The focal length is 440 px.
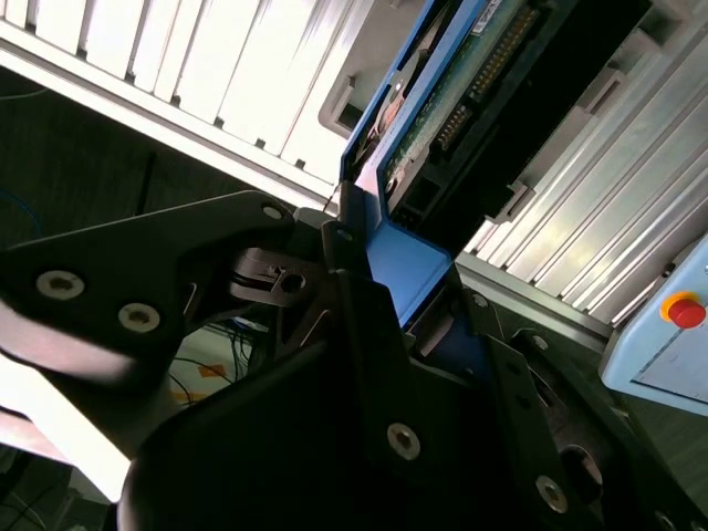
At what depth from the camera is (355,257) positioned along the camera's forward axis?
0.360ft

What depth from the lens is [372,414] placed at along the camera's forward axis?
0.067 m

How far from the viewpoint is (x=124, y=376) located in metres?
0.064

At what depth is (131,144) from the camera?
1.224 metres

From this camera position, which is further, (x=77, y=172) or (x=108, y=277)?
(x=77, y=172)

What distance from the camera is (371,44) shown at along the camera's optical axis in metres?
0.346

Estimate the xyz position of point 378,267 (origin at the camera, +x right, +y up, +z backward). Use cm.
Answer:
(0.8, -0.1, -12.9)

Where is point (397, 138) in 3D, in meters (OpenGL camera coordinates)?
(0.016, 0.045, -0.159)

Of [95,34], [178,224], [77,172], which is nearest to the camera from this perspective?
[178,224]

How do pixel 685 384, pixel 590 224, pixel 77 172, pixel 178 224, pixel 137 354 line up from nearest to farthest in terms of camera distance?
pixel 137 354 → pixel 178 224 → pixel 590 224 → pixel 685 384 → pixel 77 172

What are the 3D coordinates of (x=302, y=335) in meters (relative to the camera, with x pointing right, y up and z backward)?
(-0.011, -0.016, -0.099)

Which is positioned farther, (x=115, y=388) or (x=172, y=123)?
(x=172, y=123)

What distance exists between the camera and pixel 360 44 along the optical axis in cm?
34.7

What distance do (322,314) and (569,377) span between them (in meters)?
0.065

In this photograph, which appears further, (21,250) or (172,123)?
(172,123)

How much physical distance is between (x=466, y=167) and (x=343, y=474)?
3.48 inches

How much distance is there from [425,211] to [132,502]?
0.328 feet

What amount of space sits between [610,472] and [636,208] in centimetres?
41.3

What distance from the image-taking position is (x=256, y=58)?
1.173 ft

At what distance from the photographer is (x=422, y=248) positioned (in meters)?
0.126

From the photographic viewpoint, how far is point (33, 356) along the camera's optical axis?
6.3 cm

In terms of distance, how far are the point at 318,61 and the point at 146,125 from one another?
0.531ft

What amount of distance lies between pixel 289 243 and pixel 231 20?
0.308 metres
